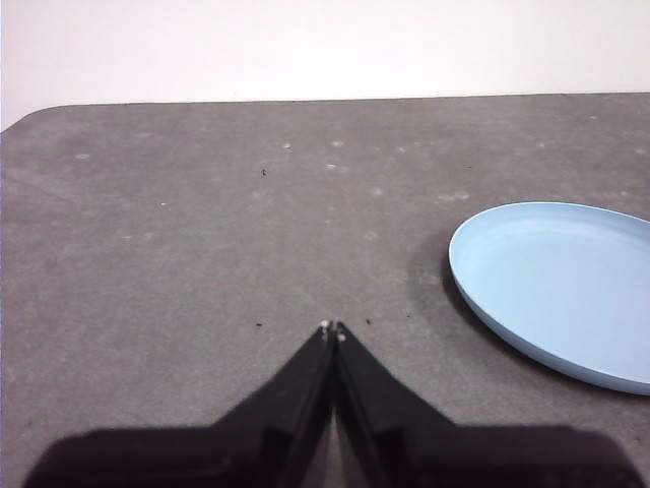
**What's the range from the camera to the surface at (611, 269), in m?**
I'd say 0.353 m.

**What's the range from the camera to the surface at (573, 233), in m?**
I'd say 0.390 m.

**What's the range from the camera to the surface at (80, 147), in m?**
I'd say 0.558 m.

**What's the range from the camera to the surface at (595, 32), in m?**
I'd say 0.748 m.

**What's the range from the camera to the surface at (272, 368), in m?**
I'd say 0.272 m.

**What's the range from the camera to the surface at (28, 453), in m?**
I'd say 0.224 m.

